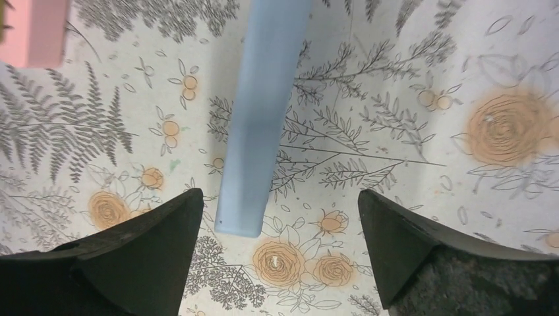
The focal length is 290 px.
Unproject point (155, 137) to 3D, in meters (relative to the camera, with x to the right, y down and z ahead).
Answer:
(-0.093, -0.018, 0.209)

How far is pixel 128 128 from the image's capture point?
0.693ft

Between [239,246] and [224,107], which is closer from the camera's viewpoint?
[224,107]

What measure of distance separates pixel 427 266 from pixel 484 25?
0.466 feet

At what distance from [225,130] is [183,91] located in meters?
0.040

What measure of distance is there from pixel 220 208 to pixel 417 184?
0.403 ft

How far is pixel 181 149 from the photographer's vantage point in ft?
0.679

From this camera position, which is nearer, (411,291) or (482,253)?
(482,253)

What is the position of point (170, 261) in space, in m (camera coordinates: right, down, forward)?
(-0.043, 0.038, 0.108)

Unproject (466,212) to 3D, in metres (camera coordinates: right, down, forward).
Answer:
(0.116, 0.032, 0.179)

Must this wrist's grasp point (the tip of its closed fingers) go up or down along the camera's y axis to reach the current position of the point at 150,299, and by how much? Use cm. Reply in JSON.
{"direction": "down", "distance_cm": 2.7}

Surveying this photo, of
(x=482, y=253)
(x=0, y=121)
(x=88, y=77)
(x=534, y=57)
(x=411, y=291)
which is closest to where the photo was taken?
(x=482, y=253)

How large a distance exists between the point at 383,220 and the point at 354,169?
0.073 m

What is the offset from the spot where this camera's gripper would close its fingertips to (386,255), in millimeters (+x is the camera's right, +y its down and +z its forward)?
(42, 19, -37)

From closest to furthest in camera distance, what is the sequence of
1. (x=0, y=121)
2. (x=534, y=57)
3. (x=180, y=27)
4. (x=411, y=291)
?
(x=411, y=291) → (x=534, y=57) → (x=180, y=27) → (x=0, y=121)

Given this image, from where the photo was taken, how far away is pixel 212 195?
212 millimetres

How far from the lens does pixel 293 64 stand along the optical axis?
13.9 cm

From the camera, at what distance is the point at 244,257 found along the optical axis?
0.221m

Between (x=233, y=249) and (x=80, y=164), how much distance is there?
14.2cm

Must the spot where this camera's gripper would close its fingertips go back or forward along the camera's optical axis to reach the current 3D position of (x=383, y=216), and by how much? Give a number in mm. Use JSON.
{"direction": "back", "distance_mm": 33}

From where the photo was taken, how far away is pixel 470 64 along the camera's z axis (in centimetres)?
15.8

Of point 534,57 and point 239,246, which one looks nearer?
point 534,57

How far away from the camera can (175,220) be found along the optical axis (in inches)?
4.45

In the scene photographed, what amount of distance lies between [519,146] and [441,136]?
0.140ft

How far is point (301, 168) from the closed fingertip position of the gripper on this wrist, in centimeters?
4.8

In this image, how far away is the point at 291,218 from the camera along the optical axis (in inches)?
8.03

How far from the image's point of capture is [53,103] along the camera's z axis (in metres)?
0.219
